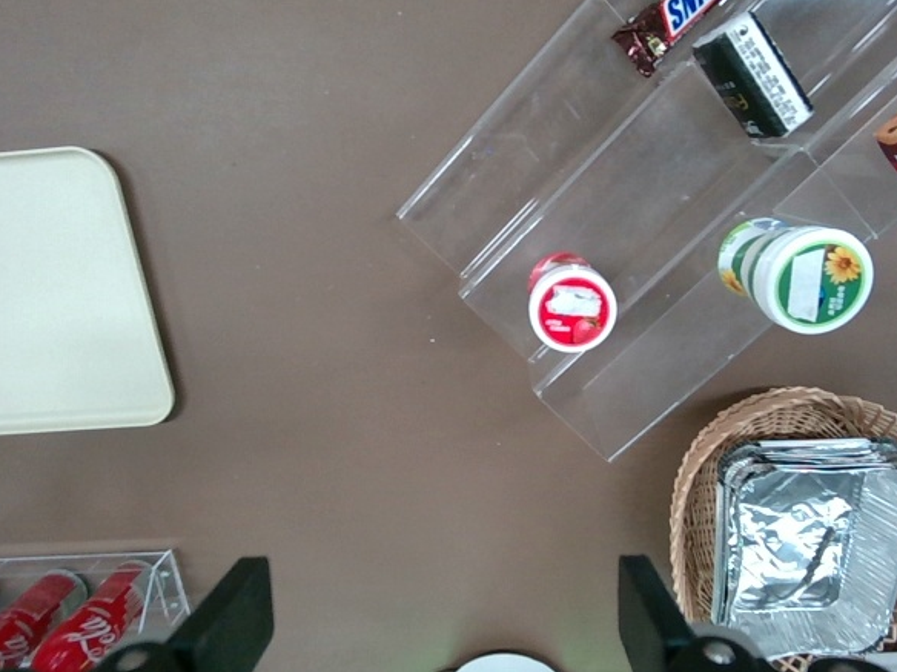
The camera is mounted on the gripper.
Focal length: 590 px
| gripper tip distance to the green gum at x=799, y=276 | 24 cm. |
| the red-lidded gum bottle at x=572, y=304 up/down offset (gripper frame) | Up by 6 cm. |
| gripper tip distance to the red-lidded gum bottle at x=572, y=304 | 24 cm. |
